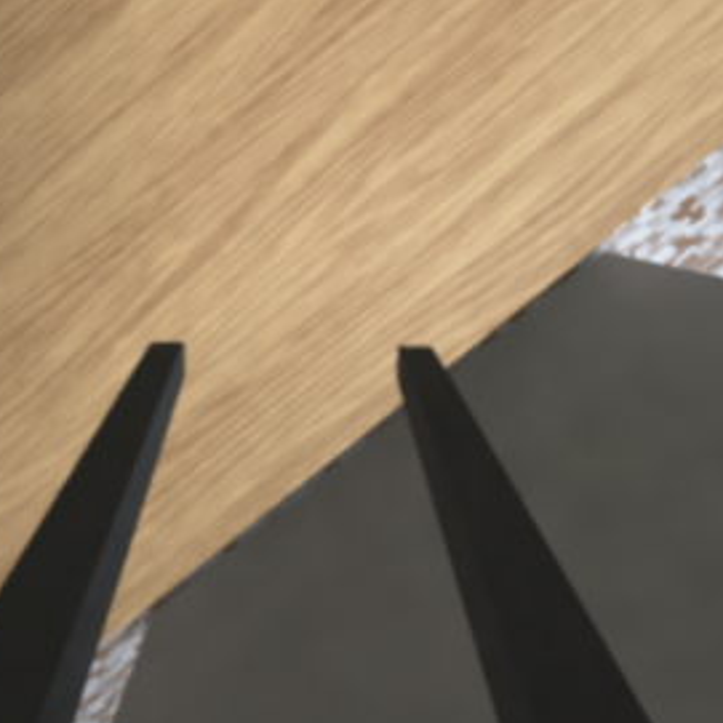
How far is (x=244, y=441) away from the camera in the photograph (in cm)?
24.5

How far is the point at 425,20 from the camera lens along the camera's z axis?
207 mm

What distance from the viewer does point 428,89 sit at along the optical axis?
214 millimetres

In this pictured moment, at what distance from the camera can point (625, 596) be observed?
57.5cm

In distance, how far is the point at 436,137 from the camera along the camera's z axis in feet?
0.719

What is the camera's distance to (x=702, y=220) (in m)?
1.112

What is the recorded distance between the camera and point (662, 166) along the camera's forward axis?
0.750 ft

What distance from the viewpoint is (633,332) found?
0.858m

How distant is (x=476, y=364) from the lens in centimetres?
111.4
